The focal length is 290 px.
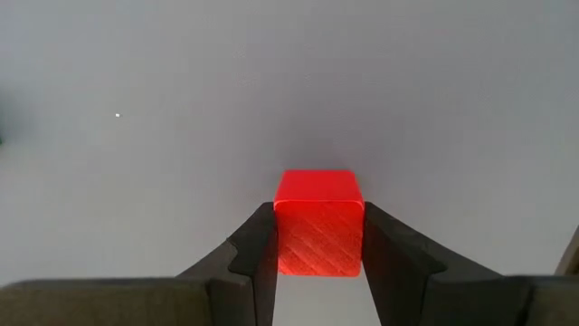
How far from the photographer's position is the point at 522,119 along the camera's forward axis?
105 mm

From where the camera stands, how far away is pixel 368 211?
3.69 inches

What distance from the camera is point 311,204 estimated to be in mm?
92

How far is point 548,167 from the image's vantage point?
0.110 meters

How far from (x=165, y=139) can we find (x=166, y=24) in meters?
0.043

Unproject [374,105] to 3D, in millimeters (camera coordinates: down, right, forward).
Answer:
(-22, 30, 109)

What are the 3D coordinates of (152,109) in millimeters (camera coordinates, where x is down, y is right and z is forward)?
(-22, -54, 114)

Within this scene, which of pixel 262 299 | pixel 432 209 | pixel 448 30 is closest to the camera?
pixel 262 299

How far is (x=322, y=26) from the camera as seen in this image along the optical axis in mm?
101

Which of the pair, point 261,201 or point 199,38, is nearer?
point 199,38

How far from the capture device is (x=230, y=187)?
0.123 meters

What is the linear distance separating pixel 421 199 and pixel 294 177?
5.3 cm

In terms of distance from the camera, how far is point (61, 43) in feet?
0.353

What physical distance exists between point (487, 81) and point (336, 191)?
66mm

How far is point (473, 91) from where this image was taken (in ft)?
0.339

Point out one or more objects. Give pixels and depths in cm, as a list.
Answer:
- red cube (317, 222): 9.4 cm

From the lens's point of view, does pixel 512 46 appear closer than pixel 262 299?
No

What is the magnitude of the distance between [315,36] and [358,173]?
0.054 meters
